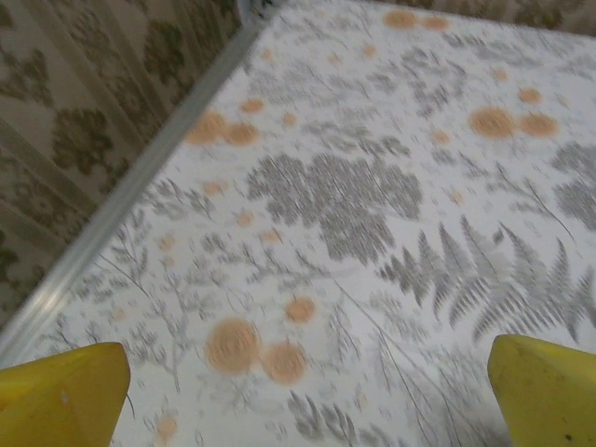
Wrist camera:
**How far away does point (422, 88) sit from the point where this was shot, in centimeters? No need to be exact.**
37 centimeters.

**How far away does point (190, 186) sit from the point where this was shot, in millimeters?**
337 millimeters.

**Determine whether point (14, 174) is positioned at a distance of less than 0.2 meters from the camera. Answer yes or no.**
No.

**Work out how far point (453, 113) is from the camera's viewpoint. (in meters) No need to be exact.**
0.35 meters.

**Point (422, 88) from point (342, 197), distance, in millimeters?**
157 millimeters.

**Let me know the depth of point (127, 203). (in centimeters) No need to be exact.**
36 centimeters.

